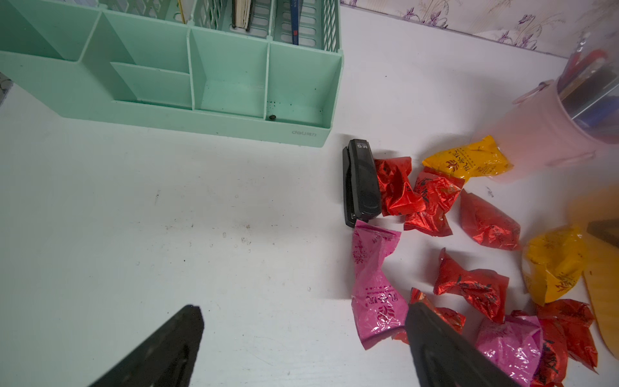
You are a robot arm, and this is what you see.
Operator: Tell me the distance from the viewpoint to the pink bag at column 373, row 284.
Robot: approximately 206 mm
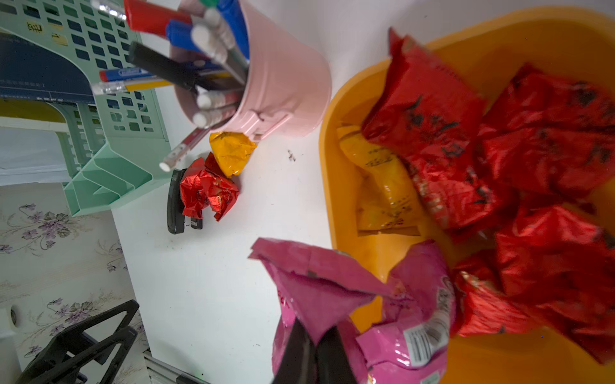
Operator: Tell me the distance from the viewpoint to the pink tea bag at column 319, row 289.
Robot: approximately 76 mm
